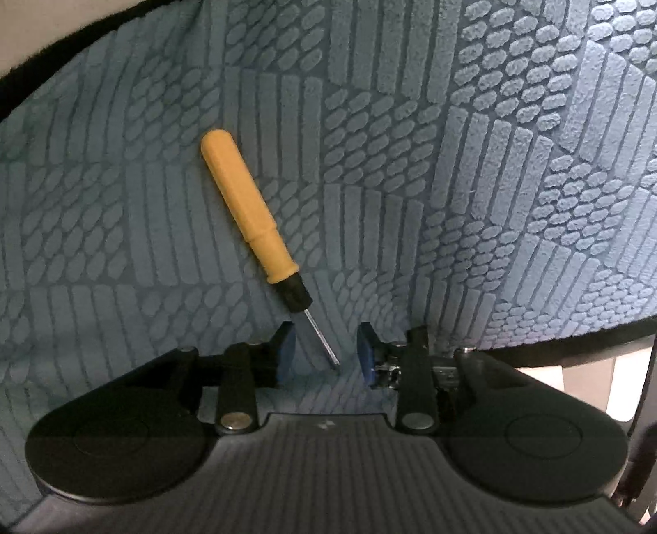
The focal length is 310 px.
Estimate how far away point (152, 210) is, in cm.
13.2
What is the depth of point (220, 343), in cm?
14.4
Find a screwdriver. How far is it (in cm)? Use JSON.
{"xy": [231, 175], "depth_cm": 14.5}
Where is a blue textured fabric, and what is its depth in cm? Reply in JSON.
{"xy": [452, 165], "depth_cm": 15.0}
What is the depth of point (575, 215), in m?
0.133
